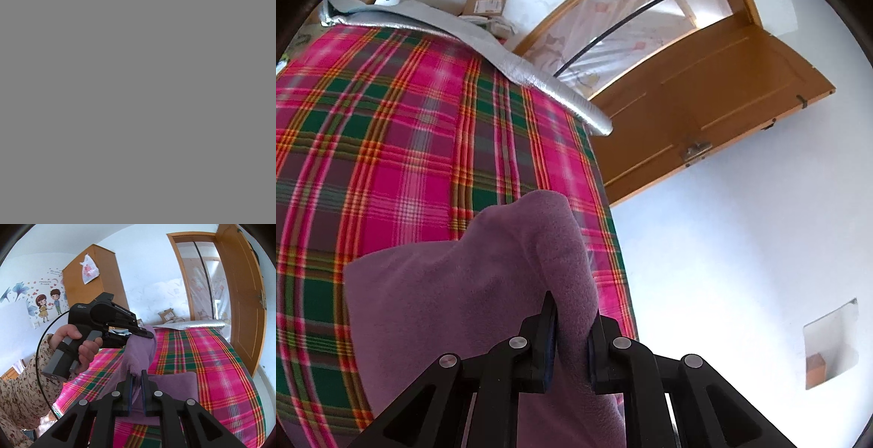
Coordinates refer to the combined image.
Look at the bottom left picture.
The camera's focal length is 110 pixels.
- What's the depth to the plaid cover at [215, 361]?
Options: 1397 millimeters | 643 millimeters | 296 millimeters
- 296 millimeters
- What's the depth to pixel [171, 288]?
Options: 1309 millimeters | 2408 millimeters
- 1309 millimeters
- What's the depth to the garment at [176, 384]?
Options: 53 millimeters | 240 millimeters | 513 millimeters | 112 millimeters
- 240 millimeters
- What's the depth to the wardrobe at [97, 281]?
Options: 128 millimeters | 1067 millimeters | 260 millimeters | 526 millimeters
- 1067 millimeters
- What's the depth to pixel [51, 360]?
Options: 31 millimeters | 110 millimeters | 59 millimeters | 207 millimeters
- 110 millimeters
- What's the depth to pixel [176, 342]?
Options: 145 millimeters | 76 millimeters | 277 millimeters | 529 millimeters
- 529 millimeters
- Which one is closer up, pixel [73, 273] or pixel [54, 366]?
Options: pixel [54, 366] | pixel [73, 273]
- pixel [54, 366]
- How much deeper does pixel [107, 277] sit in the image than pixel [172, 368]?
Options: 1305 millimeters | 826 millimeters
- 826 millimeters
